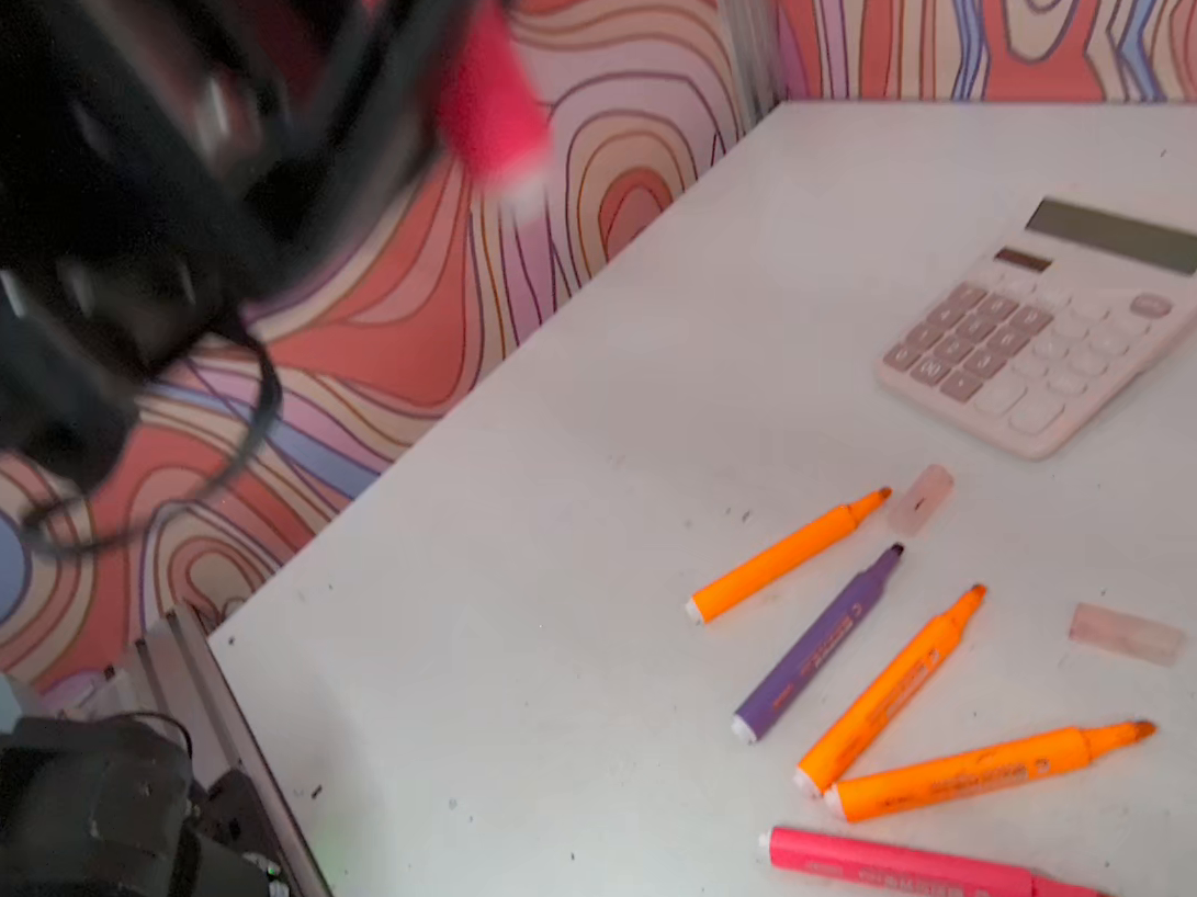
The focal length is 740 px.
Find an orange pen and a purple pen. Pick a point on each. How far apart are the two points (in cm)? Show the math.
Orange pen: pixel (917, 662), depth ~ 32.2 cm
Purple pen: pixel (836, 622), depth ~ 35.0 cm
Difference across the image ~ 3.0 cm
Depth difference = 35.0 - 32.2 = 2.8 cm
Total distance = sqrt(difference across the image**2 + depth difference**2) = sqrt(3.0**2 + 2.8**2) = 4.1 cm
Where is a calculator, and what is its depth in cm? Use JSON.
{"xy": [1085, 293], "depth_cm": 39.3}
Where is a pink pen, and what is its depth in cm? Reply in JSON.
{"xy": [946, 877], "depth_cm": 27.0}
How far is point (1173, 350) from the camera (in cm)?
38.2
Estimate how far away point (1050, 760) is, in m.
0.281
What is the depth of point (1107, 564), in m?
0.328
